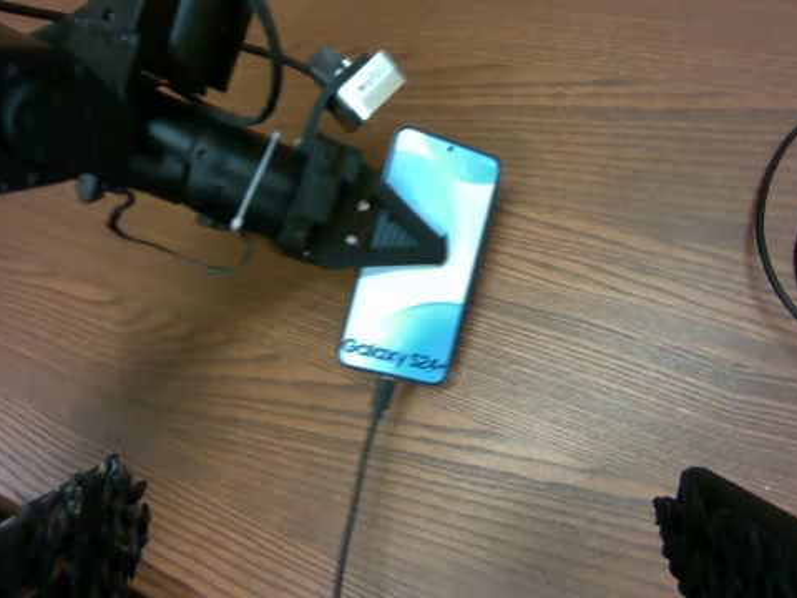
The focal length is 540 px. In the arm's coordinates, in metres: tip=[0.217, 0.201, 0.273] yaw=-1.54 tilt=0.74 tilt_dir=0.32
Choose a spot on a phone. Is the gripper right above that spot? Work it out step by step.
Phone: at (410, 298)
Where the gripper would land: (523, 459)
Error right in the image: about -0.066 m
Error up in the image: about 0.103 m
Image right, in the arm's axes = (cos(yaw), sin(yaw)) = (cos(-1.54), sin(-1.54)) = (0.031, -1.000)
Image up, in the arm's axes = (-sin(yaw), cos(yaw)) = (1.000, 0.031)
Move = error right * image right + error up * image up = -0.066 * (0.031, -1.000) + 0.103 * (1.000, 0.031) = (0.101, 0.069) m
Goal = tip + move = (0.217, 0.201) + (0.101, 0.069) = (0.318, 0.270) m
Length of the move = sqrt(0.101^2 + 0.069^2) = 0.122 m
Lined up (within 0.02 m)? 0.122 >= 0.02, so no
